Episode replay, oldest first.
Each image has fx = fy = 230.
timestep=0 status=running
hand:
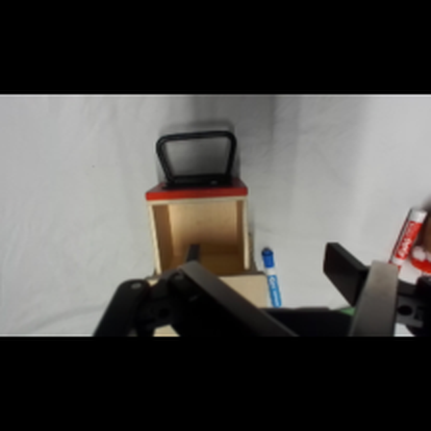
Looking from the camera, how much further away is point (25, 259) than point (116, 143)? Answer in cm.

6.2 centimetres

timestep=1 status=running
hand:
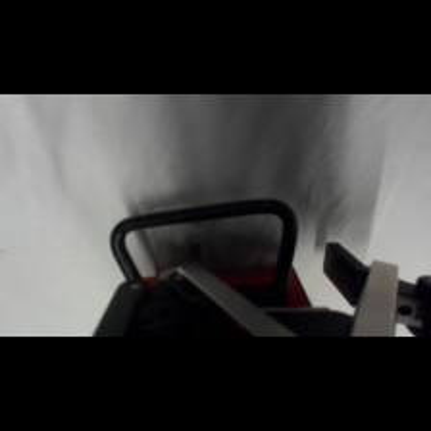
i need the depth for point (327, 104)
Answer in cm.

13.1 centimetres

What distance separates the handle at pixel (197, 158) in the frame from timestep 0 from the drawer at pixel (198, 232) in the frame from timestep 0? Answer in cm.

11.2 centimetres

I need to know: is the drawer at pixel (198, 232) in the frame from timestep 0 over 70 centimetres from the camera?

no

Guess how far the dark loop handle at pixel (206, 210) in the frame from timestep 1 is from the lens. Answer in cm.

14.2 centimetres

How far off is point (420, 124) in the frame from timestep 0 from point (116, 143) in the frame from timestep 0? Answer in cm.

42.4 centimetres

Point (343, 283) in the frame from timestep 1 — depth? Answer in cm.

12.6 centimetres

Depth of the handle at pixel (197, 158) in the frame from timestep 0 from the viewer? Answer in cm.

33.5 centimetres

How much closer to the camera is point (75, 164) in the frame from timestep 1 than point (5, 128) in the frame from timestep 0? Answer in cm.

17.1 centimetres

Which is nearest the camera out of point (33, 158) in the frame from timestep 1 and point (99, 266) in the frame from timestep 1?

point (33, 158) in the frame from timestep 1

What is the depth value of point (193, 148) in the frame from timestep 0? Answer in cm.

33.0 centimetres

